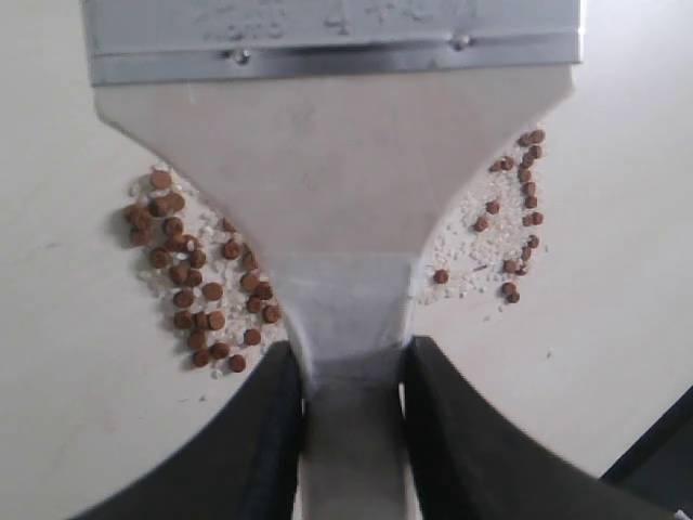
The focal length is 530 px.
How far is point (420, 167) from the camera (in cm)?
10.5
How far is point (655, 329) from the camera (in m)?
0.389
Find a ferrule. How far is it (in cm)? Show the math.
Pixel: (325, 53)
Edges: (87, 43), (580, 43)
Size in the image = 580 − 87 = 493 px
Real size ≈ 9.2 cm
Distance = focal length × real size / size in the image = 530 × 9.2 / 493 = 9.9 cm
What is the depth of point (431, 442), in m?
0.088
